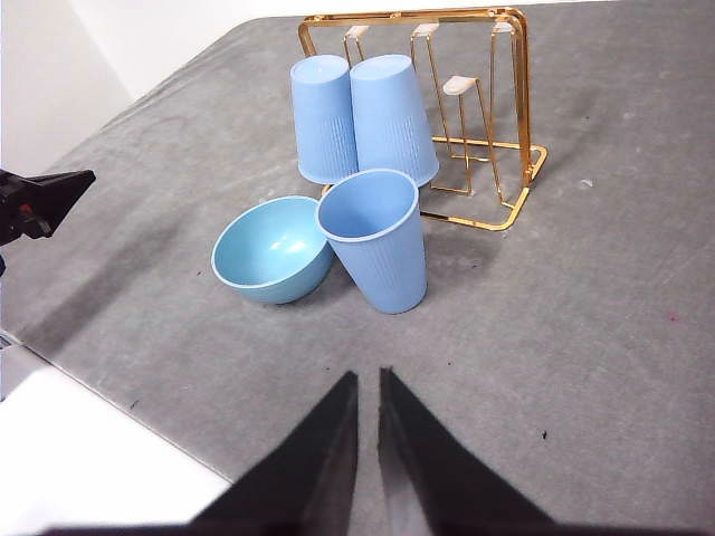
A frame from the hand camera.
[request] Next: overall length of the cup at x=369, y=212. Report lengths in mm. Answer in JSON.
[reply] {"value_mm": 121}
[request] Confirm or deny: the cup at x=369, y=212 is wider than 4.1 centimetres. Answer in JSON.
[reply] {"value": true}
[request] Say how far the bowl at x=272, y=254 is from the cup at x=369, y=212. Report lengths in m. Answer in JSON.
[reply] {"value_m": 0.140}
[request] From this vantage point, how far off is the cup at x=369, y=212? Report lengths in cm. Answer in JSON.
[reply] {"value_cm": 42.8}
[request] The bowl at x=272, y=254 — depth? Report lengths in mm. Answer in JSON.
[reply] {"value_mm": 520}
